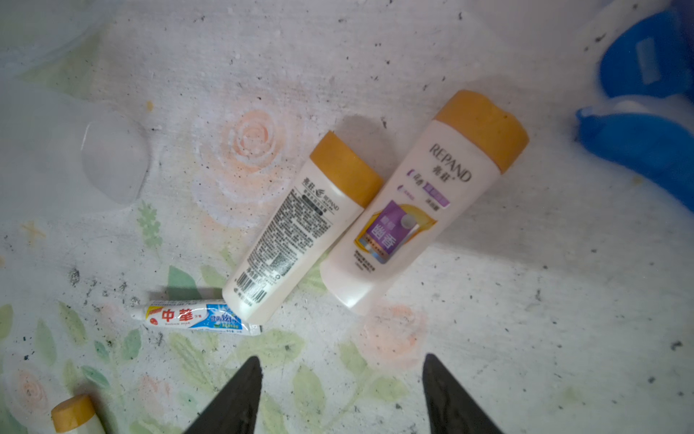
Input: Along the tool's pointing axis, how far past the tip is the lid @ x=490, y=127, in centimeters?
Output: 5.6
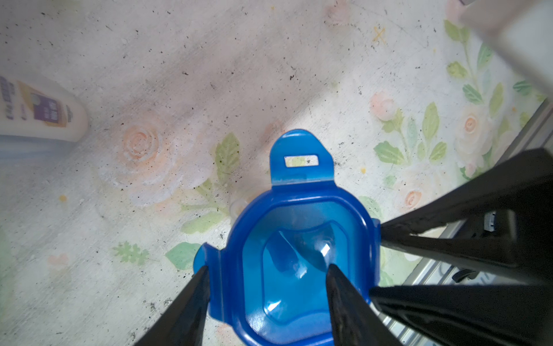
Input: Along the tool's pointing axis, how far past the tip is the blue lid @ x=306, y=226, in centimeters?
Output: 1.6
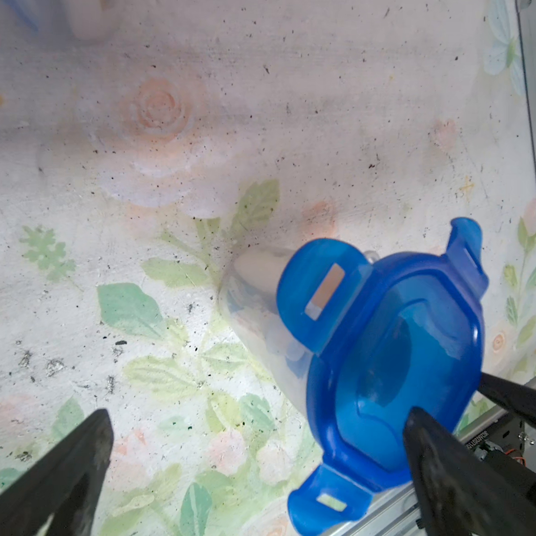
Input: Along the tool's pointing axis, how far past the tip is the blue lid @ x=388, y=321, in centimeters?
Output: 2.7
